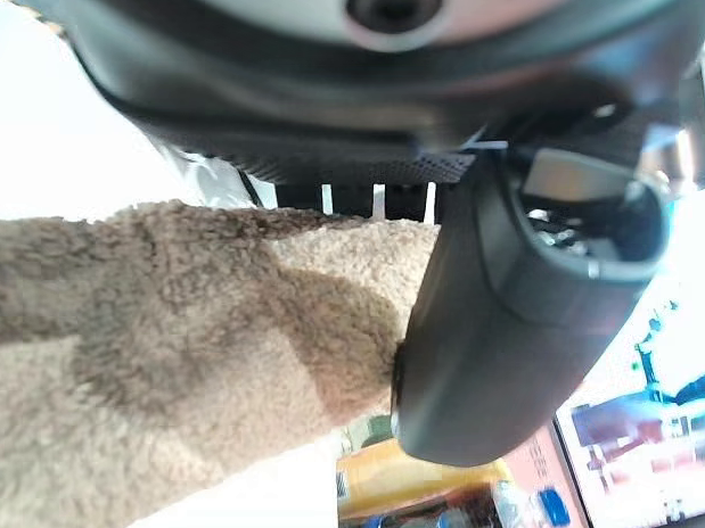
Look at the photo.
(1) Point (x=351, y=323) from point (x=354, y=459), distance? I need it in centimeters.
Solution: It's about 32.2 centimeters.
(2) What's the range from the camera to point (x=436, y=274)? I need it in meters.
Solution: It's roughly 0.062 meters from the lens.
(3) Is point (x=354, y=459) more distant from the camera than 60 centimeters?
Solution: no
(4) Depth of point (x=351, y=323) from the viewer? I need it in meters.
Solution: I'd say 0.089 meters.
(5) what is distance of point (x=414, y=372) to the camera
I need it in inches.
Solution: 2.9 inches or so.
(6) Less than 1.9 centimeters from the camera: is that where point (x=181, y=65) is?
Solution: no
